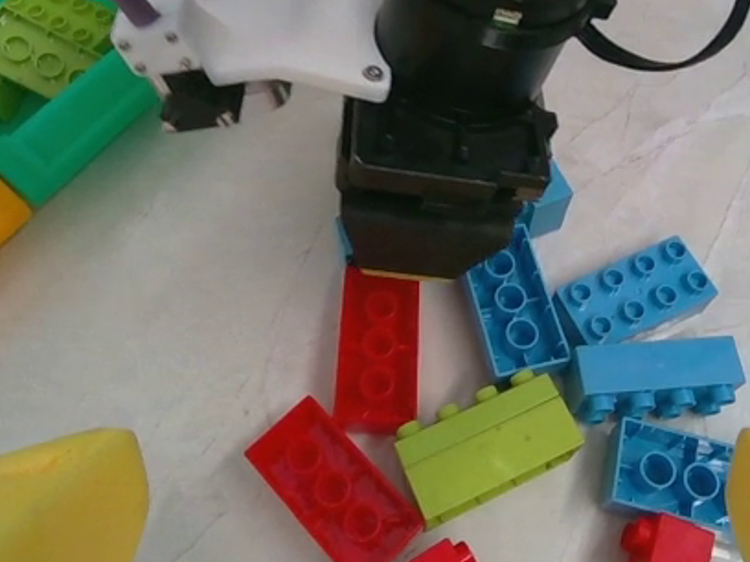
In the picture, do the jaws of the gripper sit to the left or to the right of the red lego located at [353, 513]?
right
Which sideways direction should the gripper take to stay clear of the blue brick located at [655, 285]?
left
For reaching the red lego located at [353, 513], does the blue brick located at [655, 285] go up or down in the picture?
down
